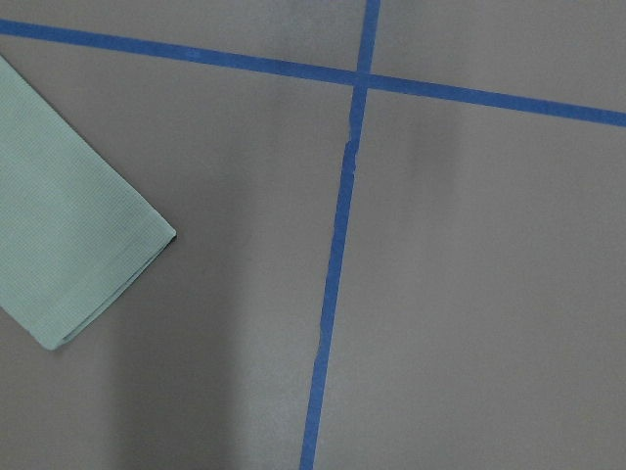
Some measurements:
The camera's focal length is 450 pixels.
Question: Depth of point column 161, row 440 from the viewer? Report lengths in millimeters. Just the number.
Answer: 333

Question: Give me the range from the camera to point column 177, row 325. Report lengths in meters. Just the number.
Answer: 0.329

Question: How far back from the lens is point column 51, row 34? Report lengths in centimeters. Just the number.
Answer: 31.5

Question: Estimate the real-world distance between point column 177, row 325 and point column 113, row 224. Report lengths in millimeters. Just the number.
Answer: 85

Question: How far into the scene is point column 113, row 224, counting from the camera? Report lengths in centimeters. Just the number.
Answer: 32.3

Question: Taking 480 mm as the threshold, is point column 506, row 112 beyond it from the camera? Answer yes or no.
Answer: No

